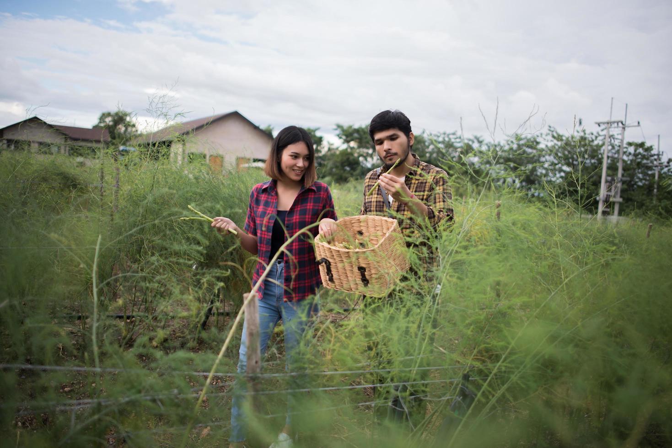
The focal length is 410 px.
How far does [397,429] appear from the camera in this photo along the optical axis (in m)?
1.37

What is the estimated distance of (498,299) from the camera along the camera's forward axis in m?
1.62

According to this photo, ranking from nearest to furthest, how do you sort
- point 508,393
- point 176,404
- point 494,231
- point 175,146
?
point 176,404 → point 508,393 → point 494,231 → point 175,146

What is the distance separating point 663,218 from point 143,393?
452 centimetres

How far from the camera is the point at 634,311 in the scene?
1.66m

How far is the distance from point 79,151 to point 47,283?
2.37 meters

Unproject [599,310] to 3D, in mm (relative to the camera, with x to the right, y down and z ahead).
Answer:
(1026, 337, 1612)

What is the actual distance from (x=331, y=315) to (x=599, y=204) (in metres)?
1.84

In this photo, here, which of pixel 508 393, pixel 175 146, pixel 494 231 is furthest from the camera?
pixel 175 146

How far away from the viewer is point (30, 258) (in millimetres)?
2068

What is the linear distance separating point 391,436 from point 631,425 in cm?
108

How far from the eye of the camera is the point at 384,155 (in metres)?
2.07

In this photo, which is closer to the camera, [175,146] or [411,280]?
[411,280]

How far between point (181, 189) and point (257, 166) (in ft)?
4.05

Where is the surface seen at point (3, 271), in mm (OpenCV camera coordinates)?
(-1397, 199, 1742)

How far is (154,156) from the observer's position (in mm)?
3279

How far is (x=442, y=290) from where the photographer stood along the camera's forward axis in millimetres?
1562

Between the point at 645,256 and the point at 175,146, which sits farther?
the point at 175,146

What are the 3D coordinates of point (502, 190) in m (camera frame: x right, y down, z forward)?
(0.82, -0.16, 2.03)

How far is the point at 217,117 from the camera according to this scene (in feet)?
50.2

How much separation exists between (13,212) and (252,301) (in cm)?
192

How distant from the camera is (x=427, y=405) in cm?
195

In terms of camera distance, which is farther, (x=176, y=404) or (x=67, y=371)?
(x=67, y=371)
